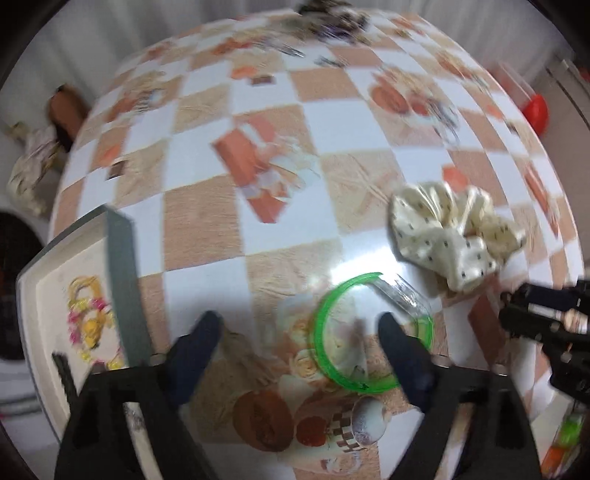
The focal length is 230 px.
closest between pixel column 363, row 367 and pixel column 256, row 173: pixel column 363, row 367
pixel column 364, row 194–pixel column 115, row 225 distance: 19cm
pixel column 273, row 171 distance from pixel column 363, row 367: 15cm
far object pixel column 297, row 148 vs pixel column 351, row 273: pixel column 297, row 148
